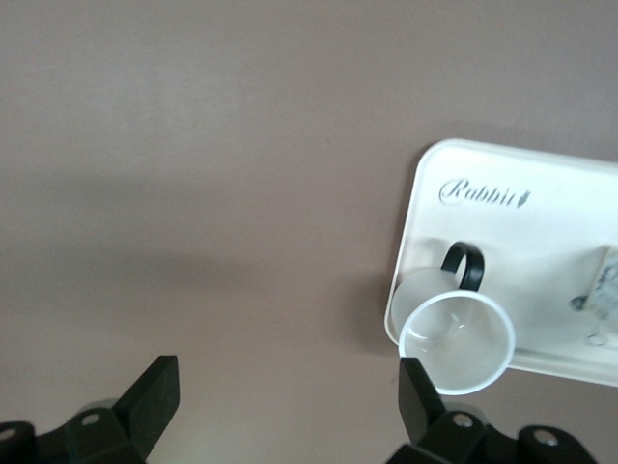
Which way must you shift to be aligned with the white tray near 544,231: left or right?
Right for the white tray near 544,231.
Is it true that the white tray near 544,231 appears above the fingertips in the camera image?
Yes.
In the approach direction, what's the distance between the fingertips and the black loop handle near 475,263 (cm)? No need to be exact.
15 cm.
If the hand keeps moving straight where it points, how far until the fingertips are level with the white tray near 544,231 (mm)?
Looks like 215 mm.
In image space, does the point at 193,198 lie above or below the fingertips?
The point at 193,198 appears above the fingertips in the picture.
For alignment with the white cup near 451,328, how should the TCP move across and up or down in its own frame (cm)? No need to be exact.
Move 16 cm to the right and 6 cm down.
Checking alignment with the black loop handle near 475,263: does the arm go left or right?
My answer: right.
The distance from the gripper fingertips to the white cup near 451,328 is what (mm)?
roughly 288 mm
